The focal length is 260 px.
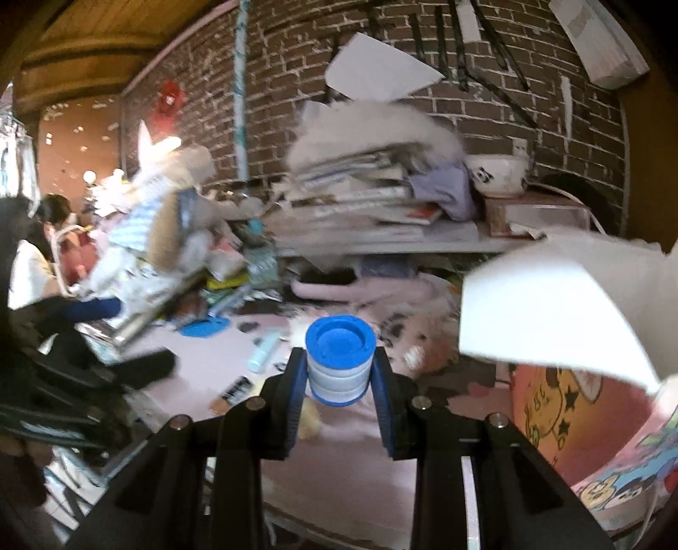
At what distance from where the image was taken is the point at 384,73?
50.7cm

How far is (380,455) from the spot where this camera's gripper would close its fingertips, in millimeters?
96

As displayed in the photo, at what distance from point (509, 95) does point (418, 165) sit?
36.8cm

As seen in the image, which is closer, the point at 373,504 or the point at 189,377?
the point at 373,504

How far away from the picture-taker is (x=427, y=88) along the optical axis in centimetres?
49.2

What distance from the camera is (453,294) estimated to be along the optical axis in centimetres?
32.9

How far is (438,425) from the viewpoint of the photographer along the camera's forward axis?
6.4 cm

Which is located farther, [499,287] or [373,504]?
[373,504]

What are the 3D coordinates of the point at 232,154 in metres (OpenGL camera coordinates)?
(-0.389, 0.486, -0.807)

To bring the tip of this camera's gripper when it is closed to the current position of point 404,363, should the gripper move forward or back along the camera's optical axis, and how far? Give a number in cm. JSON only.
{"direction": "forward", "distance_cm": 7.7}

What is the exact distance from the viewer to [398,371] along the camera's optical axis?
0.199 metres

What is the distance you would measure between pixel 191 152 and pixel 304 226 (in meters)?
0.222

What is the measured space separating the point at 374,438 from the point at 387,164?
40.4cm

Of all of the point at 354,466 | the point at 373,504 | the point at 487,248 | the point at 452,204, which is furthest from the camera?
the point at 452,204

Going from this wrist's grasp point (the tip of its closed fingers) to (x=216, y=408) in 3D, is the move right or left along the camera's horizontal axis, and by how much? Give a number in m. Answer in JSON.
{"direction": "left", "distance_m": 0.105}

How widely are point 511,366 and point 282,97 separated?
0.879 meters

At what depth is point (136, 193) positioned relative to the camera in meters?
0.296

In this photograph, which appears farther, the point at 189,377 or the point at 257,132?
the point at 257,132

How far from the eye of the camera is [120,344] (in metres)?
0.256

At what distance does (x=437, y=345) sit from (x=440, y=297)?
0.116 meters

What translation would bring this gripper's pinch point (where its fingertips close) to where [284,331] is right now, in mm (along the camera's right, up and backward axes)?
(-65, -17, -173)

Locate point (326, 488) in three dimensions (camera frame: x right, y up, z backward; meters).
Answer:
(-0.008, -0.137, -0.136)

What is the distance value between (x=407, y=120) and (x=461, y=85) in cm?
25.1

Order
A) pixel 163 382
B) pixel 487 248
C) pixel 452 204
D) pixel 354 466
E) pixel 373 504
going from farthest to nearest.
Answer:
pixel 452 204 > pixel 487 248 > pixel 163 382 > pixel 354 466 > pixel 373 504

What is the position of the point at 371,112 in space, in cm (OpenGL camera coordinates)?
(7.0, 36.8, -45.6)

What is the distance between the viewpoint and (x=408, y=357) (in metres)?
0.209

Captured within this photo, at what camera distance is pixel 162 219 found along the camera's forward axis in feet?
0.929
